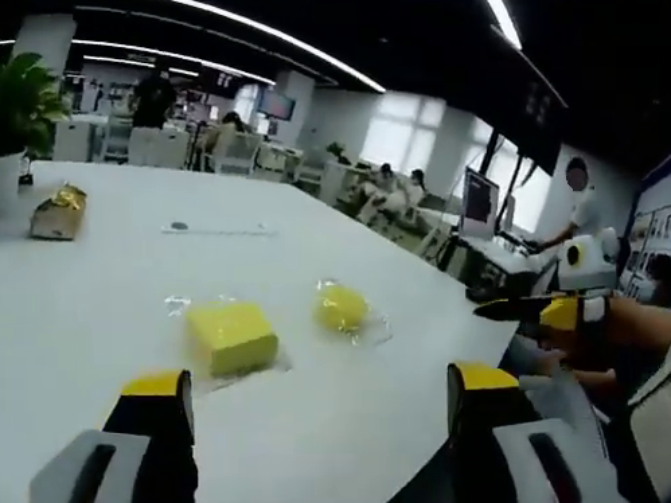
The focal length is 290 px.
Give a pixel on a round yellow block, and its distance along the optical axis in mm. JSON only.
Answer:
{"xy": [343, 308], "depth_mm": 412}

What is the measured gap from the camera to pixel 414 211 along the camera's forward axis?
162.16 inches

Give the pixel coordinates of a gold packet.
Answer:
(57, 213)

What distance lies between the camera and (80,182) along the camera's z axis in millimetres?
548

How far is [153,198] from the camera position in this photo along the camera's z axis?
0.64 metres

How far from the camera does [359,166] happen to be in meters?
5.24

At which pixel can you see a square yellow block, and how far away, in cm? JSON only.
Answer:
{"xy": [231, 335], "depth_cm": 27.4}

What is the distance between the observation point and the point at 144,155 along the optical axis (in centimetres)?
220.1

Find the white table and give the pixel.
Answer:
(19,320)

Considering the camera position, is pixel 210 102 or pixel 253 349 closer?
pixel 253 349

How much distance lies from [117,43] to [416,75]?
226.02 inches

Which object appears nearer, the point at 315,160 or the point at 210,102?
the point at 210,102

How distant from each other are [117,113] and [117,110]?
1.36 inches

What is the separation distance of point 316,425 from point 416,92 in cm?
599.5

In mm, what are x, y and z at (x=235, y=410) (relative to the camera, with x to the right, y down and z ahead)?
(-93, 155, 232)

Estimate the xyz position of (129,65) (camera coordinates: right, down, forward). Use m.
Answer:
(-4.031, -3.663, 3.608)

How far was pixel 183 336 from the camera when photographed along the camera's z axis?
290 mm

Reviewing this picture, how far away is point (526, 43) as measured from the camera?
188.9 cm

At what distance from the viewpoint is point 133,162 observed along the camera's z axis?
2183mm

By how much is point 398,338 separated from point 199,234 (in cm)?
43.9

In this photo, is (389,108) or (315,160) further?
(389,108)
